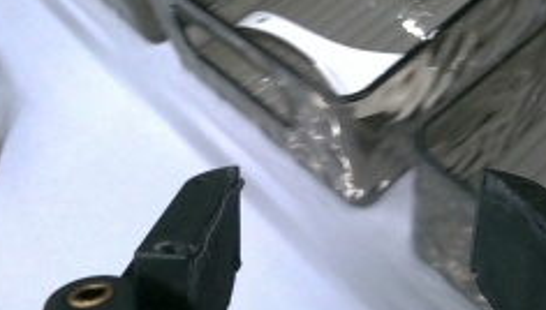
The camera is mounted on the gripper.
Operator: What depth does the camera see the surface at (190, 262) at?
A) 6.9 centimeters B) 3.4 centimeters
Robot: A
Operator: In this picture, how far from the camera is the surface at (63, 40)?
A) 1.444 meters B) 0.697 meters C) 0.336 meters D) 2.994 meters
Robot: C
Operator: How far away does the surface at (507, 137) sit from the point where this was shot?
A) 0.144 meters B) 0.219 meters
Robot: B
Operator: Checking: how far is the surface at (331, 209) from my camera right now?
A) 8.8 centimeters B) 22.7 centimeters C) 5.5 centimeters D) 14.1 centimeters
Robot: B
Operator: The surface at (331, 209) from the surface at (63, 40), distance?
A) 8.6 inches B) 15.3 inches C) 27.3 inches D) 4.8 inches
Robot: A
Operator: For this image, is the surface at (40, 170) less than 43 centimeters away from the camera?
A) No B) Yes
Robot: B
